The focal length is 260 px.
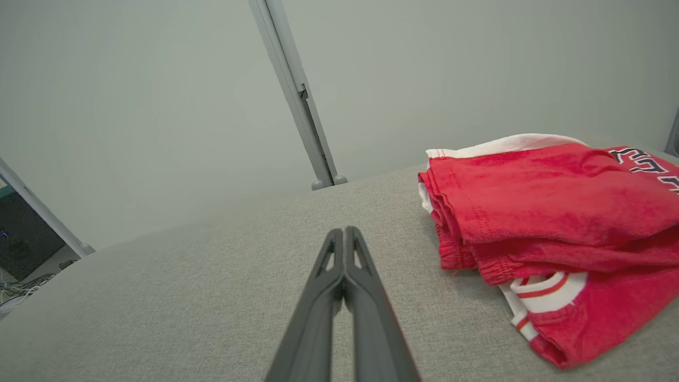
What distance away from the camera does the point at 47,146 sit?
77.8 cm

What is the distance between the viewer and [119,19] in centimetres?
59.6

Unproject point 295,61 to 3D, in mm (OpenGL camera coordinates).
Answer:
(-105, 371, -631)

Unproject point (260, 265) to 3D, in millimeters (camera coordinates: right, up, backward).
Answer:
(-89, -60, -299)

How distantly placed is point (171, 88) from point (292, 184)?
0.406 m

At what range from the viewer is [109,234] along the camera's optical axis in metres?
0.960

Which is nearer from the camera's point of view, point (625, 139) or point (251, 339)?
point (251, 339)

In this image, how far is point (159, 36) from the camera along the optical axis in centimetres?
61.4

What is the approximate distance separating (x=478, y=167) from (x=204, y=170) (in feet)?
2.572

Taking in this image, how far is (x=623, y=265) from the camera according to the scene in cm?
14.9

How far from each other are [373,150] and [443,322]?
2.006ft

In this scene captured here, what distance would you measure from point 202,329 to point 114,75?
0.784 metres

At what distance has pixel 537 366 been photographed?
0.145 m

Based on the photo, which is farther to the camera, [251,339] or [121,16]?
[121,16]

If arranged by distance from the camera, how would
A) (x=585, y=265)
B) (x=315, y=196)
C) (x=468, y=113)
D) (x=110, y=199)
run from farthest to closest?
(x=110, y=199) > (x=468, y=113) > (x=315, y=196) > (x=585, y=265)

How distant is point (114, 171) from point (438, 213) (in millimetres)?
1007

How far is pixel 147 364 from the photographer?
22.9cm

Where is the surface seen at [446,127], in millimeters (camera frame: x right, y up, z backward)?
(290, 230, -690)

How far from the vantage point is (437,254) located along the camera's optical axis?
0.773 feet

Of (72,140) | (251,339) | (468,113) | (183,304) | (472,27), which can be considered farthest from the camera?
(72,140)

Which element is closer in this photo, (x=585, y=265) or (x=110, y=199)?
(x=585, y=265)

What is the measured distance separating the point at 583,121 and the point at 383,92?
53.4 centimetres

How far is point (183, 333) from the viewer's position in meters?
0.246
